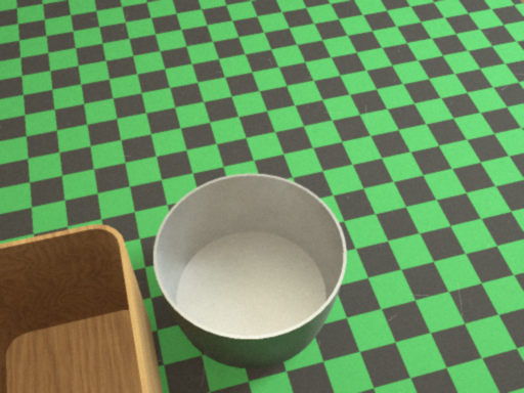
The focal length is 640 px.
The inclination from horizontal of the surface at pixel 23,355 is 0°.
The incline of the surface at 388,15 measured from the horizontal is 0°.
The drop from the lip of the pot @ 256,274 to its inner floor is 0.065 m.
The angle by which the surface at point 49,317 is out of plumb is 0°.
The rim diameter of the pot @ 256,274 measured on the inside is 0.127 m.
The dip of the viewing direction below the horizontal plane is 54°.
